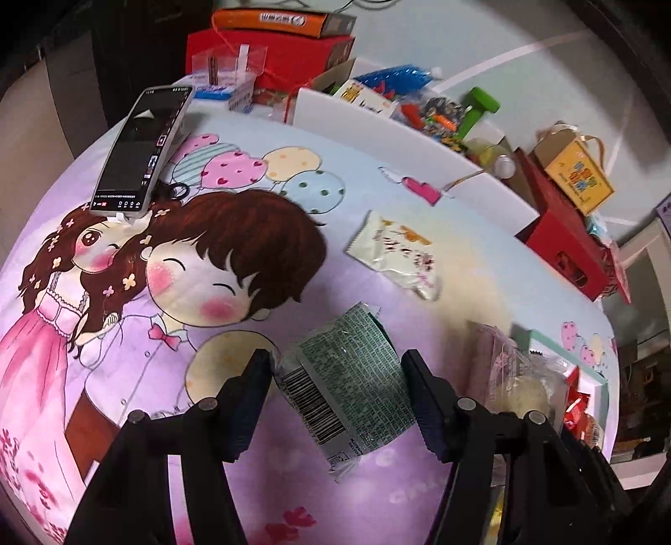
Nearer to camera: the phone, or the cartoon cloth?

cartoon cloth

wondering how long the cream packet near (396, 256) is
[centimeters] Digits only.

8.2

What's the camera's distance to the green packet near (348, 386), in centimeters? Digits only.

10.2

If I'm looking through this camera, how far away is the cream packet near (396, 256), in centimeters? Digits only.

21.4

